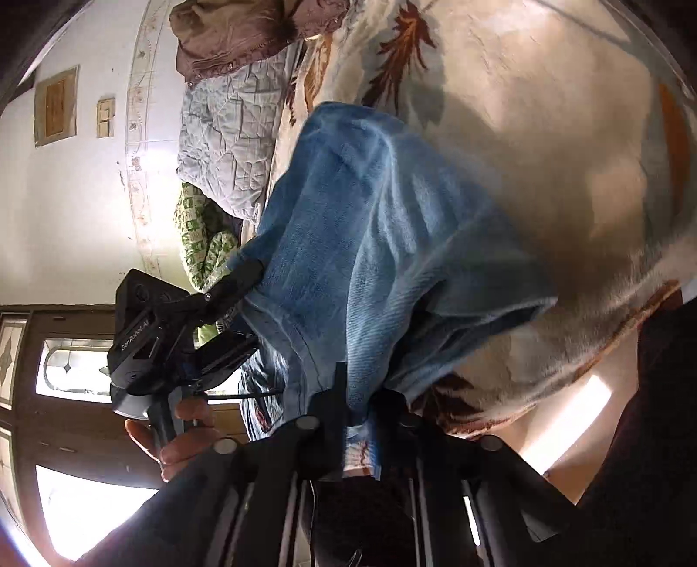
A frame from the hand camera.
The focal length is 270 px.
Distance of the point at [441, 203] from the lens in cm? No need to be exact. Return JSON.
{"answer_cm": 8}
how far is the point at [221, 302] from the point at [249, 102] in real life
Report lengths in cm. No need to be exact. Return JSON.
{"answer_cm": 47}
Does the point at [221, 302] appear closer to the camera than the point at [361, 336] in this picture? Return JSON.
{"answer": false}
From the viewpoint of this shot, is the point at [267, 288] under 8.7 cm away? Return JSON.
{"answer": false}
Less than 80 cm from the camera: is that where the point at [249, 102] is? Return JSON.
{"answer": true}
